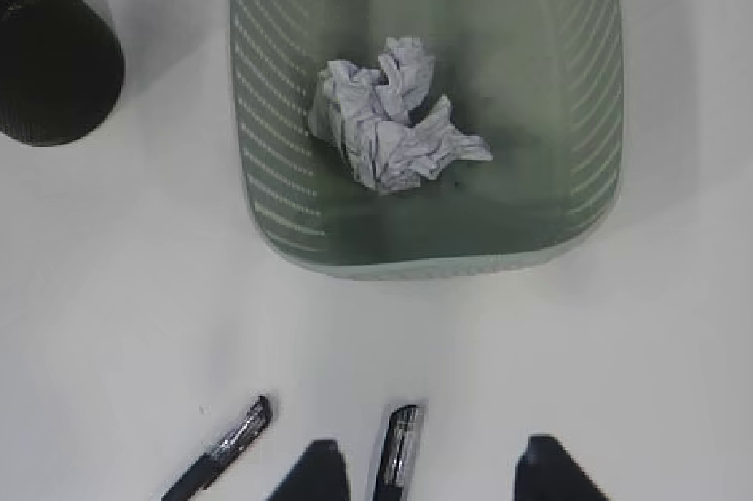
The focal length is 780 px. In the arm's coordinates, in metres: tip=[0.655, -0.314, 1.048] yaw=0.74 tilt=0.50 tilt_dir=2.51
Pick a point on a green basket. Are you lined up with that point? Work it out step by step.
Green basket: pixel (516, 19)
Spot straight below the gripper: (472, 381)
Offset right in the picture ≈ 0.023 m
Offset up in the picture ≈ 0.182 m
Picture right, in the arm's axes = (cos(yaw), sin(yaw)) = (cos(0.74), sin(0.74)) = (0.738, 0.674)
Picture up, in the arm's axes = (-sin(yaw), cos(yaw)) = (-0.674, 0.738)
Move = offset right * picture right + offset up * picture up = 0.023 * (0.738, 0.674) + 0.182 * (-0.674, 0.738) = (-0.106, 0.150) m
New position = tip + move = (0.655, -0.314) + (-0.106, 0.150) = (0.549, -0.164) m
Length of the move = sqrt((-0.106)^2 + 0.150^2) = 0.184 m
Lined up (within 0.02 m)? 0.184 >= 0.02, so no
